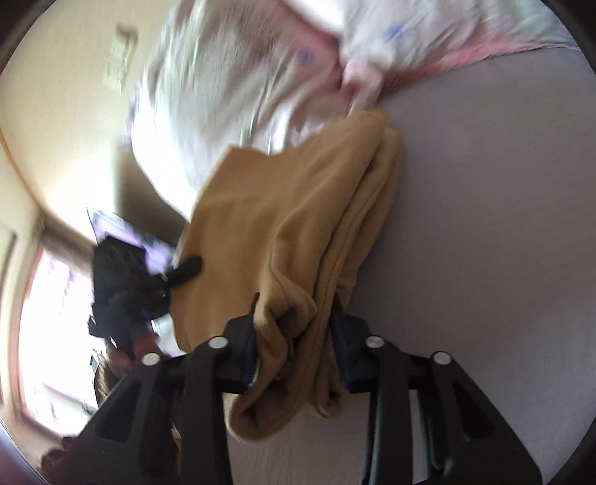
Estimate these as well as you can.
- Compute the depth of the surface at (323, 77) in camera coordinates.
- about 23.8 cm
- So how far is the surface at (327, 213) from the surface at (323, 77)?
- about 22.5 cm
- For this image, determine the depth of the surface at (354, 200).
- about 14.4 cm
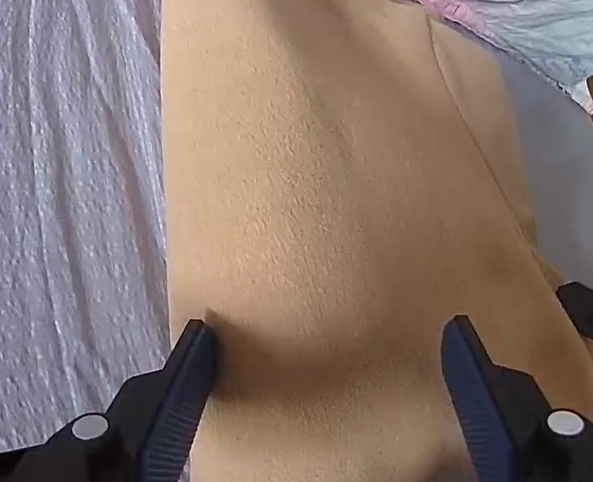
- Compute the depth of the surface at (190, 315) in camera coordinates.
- about 13.3 cm
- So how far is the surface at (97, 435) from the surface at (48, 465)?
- about 1.1 cm
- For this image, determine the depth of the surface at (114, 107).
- about 16.1 cm
